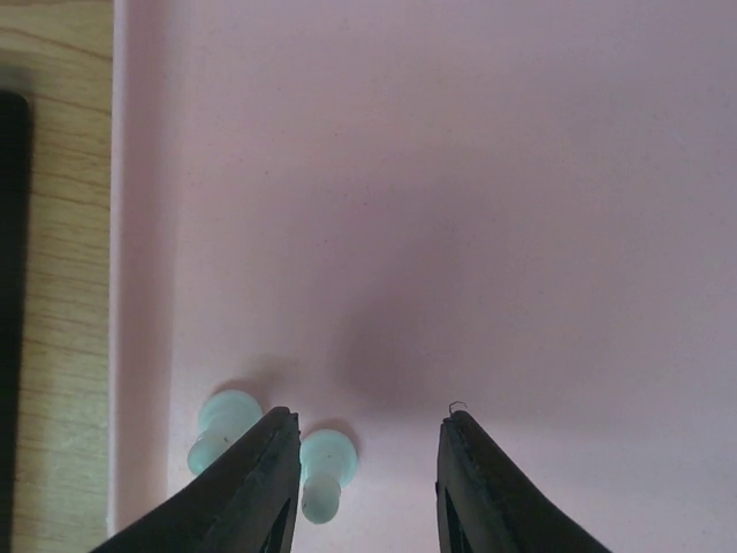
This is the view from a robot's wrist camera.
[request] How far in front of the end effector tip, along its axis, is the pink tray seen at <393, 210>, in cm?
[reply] Roughly 3.5 cm.
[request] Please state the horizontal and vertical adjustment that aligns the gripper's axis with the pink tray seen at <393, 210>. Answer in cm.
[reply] Right 0.4 cm, up 3.8 cm.
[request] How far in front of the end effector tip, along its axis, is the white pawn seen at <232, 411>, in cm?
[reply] Roughly 1.3 cm.
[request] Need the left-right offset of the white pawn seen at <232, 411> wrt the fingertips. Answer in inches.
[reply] Left 1.4 in.
